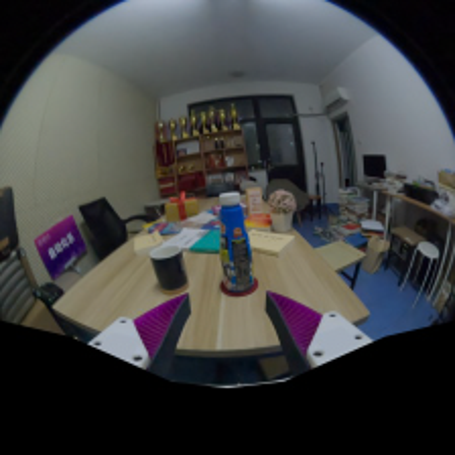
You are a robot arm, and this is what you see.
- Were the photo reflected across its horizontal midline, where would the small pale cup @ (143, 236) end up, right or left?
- left
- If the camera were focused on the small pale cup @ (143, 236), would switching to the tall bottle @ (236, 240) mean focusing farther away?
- no
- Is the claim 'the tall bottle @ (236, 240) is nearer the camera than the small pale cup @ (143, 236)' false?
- no
